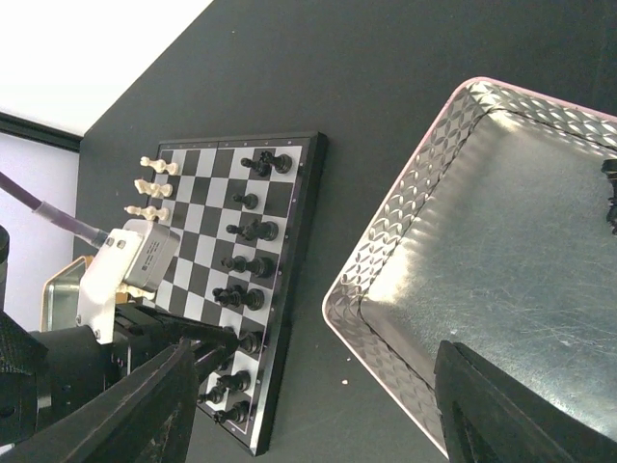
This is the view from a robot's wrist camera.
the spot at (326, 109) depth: 33.5 cm
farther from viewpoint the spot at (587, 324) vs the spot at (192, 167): The spot at (192, 167)
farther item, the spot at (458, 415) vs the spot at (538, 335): The spot at (538, 335)
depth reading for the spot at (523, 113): 21.8 cm
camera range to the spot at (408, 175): 22.7 cm
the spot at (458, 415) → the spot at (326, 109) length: 29.5 cm
